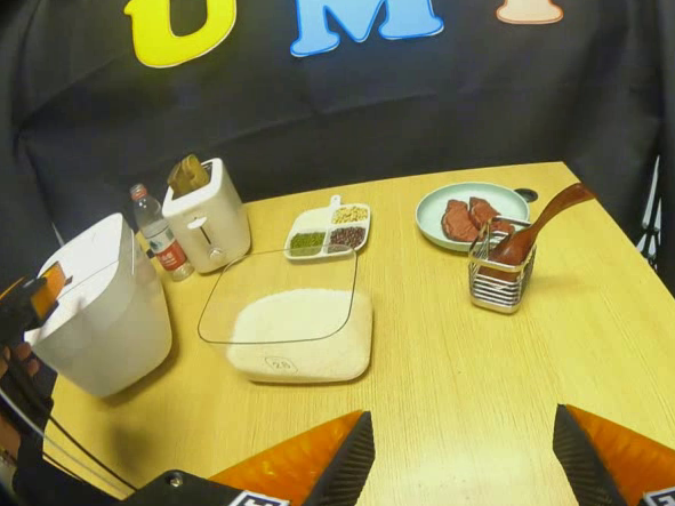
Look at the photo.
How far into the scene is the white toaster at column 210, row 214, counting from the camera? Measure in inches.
about 25.0 inches
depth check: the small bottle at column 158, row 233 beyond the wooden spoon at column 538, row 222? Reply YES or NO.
YES
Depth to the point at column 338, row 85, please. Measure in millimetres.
about 789 millimetres
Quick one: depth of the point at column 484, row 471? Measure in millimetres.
about 290 millimetres
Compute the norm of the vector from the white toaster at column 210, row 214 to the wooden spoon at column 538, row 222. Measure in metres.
about 0.532 metres
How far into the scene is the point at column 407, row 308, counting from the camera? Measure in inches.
about 19.7 inches
